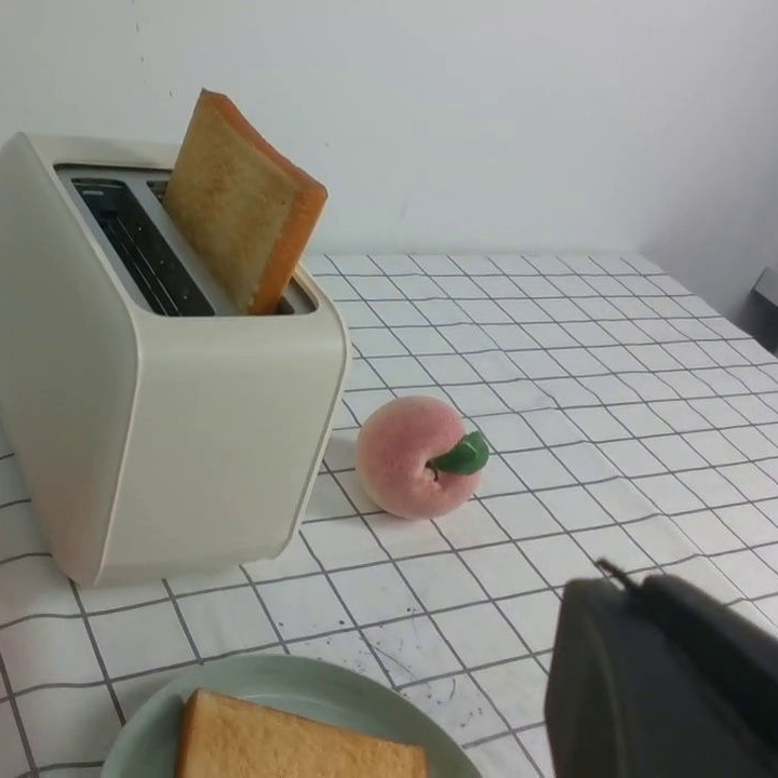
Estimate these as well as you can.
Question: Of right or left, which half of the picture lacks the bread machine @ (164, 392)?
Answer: right

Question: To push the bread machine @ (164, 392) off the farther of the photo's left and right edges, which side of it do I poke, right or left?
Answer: left

